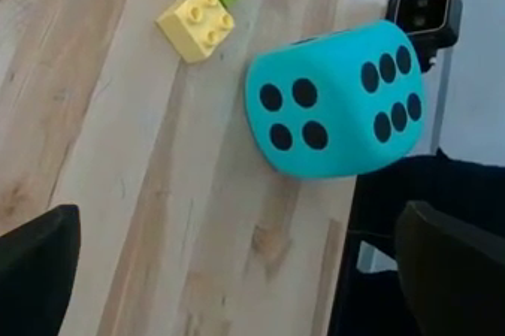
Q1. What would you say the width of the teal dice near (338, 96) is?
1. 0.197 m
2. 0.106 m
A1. 2

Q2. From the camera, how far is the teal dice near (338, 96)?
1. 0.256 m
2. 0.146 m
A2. 1

